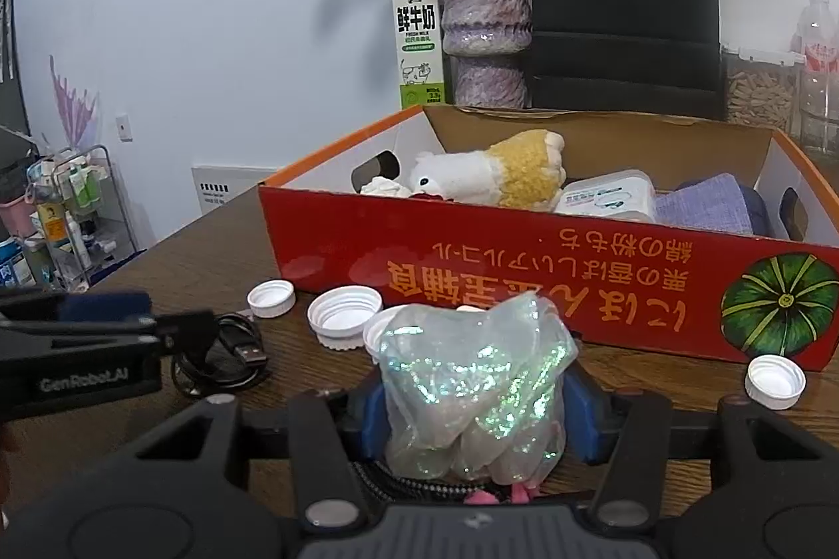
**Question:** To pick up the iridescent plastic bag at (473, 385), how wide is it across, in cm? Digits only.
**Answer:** 4.4

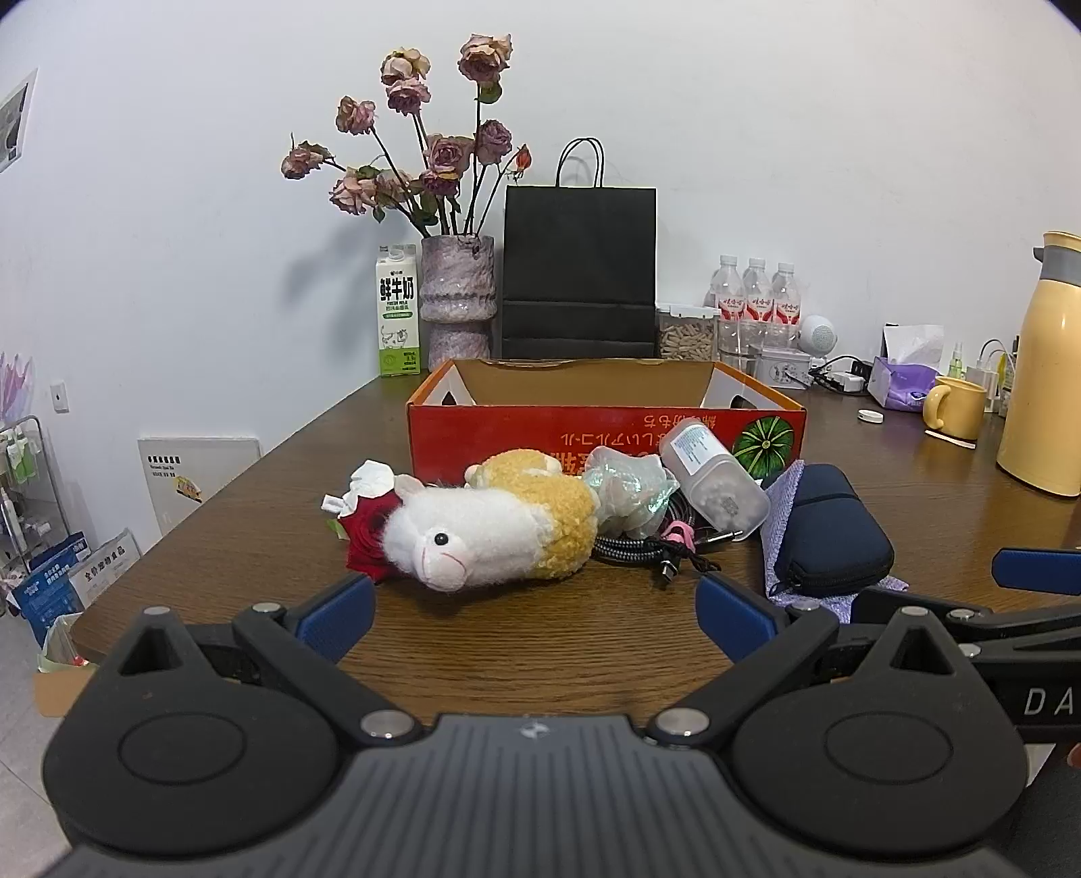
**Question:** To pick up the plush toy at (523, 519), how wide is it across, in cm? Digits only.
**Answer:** 11.7

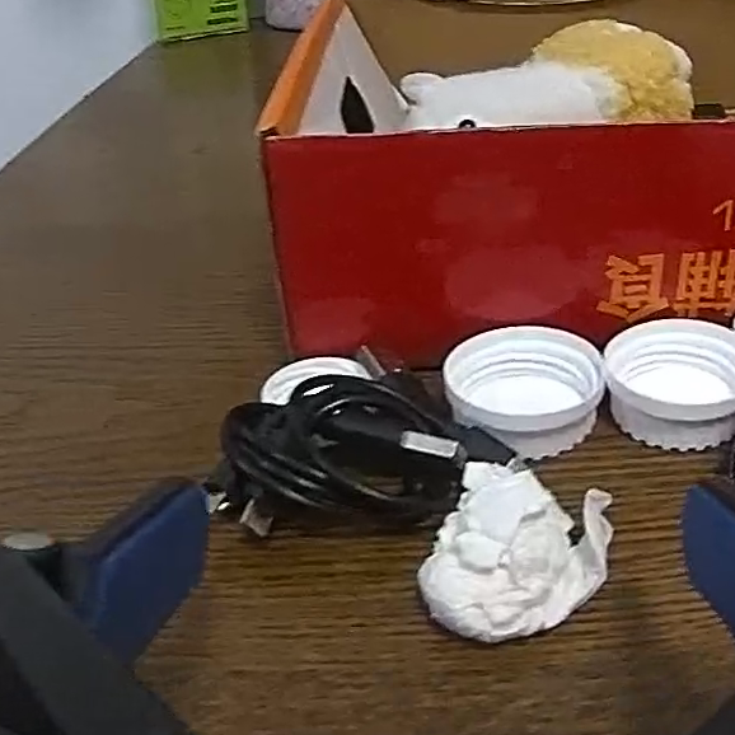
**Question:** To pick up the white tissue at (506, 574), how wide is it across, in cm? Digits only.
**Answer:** 3.5

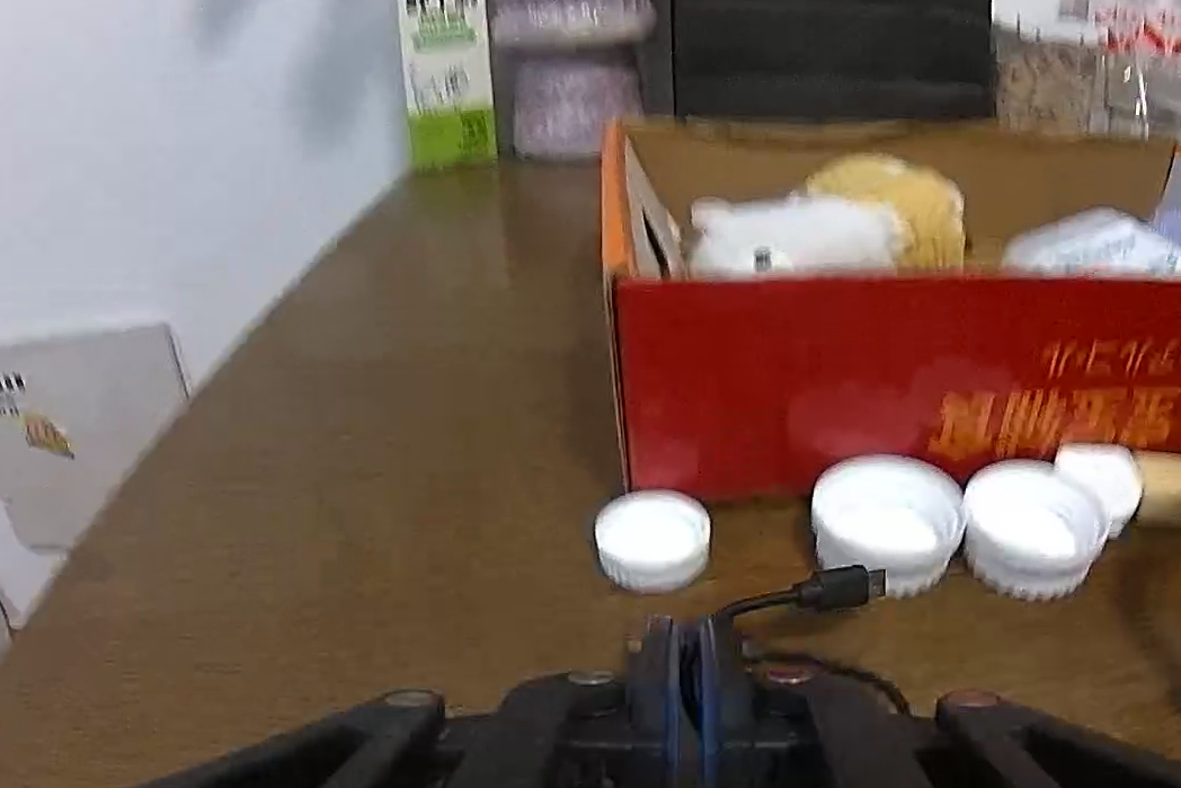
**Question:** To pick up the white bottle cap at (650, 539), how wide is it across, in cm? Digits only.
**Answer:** 2.9

